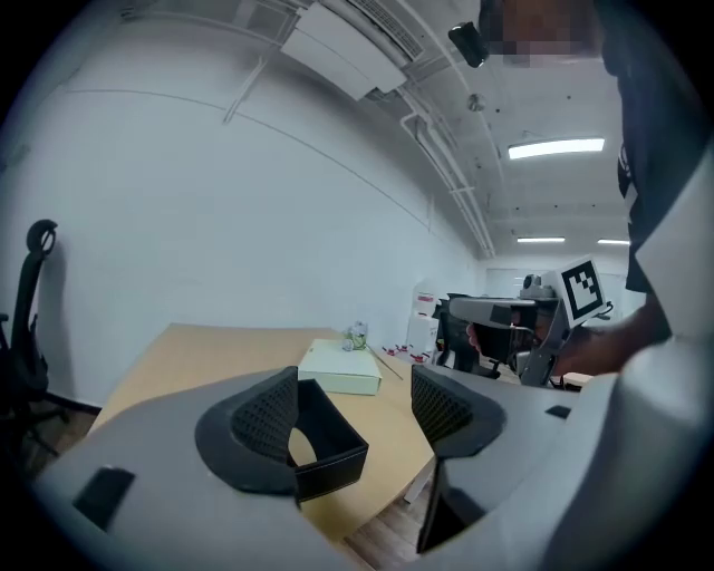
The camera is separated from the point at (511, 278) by 347 cm.
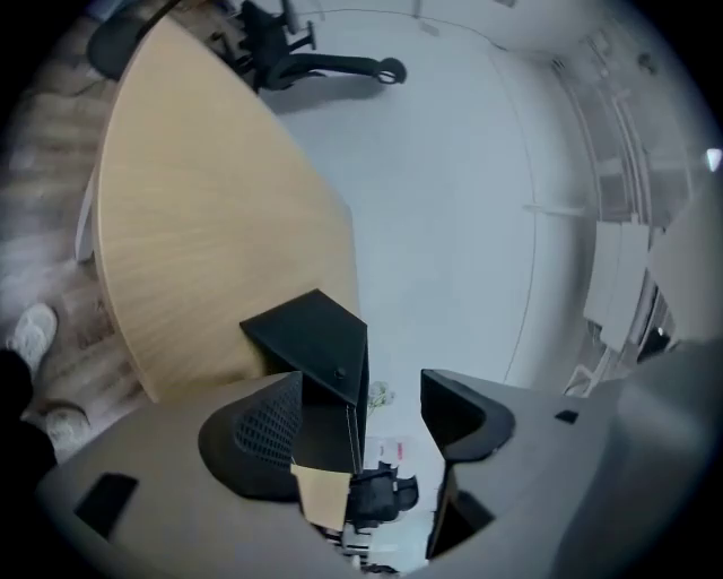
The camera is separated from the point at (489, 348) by 117 cm.
